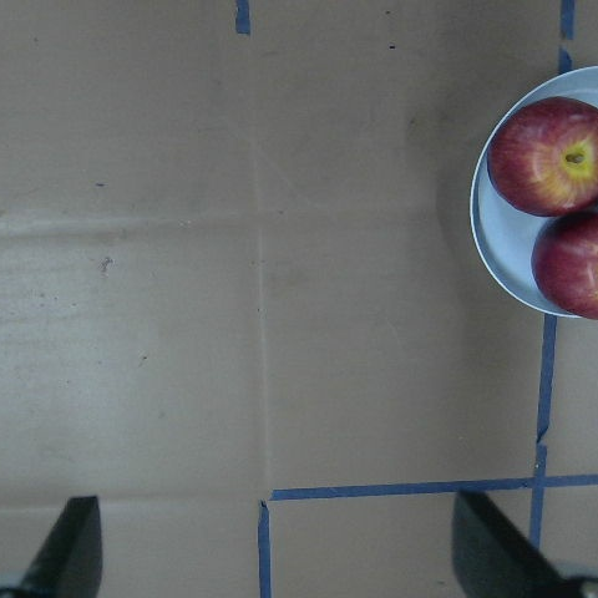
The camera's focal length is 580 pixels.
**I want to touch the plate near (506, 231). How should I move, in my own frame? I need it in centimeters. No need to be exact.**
19 right, 8 up and 29 forward

